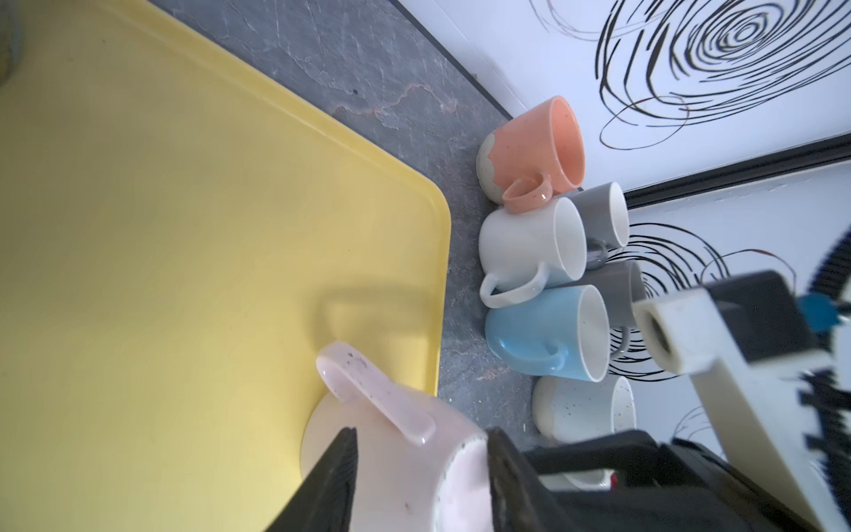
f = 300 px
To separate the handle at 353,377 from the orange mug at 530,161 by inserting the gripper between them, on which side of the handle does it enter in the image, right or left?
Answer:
right
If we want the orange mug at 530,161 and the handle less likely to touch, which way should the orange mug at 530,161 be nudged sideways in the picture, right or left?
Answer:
right
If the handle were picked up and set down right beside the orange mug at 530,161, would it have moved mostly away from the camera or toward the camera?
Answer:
away from the camera
